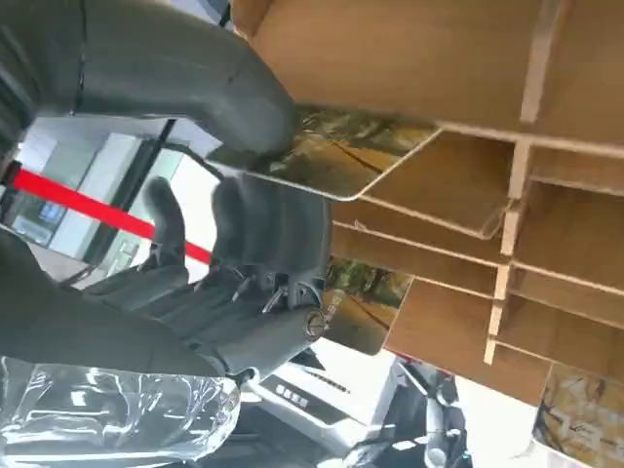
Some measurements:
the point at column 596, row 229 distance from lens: 12.7 cm.
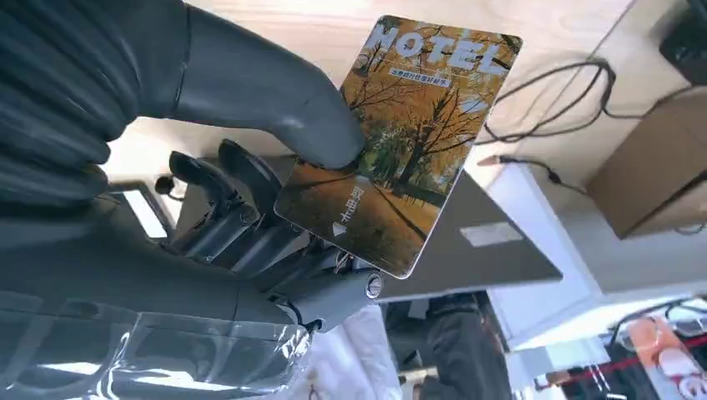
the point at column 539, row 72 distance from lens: 38.8 cm.
